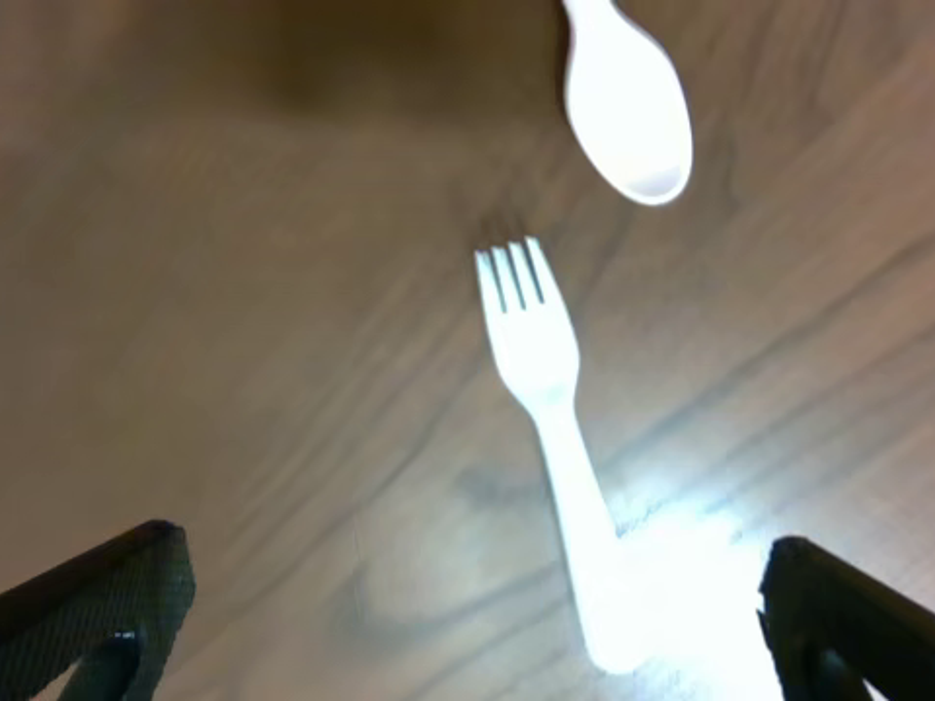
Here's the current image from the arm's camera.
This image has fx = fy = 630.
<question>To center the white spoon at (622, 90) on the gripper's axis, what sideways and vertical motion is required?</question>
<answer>0.043 meters right, 0.063 meters up.</answer>
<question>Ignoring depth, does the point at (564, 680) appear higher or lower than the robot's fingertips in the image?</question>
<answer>Lower.</answer>
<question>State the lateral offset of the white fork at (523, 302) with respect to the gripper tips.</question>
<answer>0.015 meters right.</answer>
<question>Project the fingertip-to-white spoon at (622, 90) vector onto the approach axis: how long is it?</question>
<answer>Approx. 0.125 meters.</answer>
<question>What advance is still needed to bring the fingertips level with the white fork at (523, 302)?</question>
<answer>Approx. 0.114 meters.</answer>
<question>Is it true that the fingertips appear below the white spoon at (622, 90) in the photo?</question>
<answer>Yes.</answer>
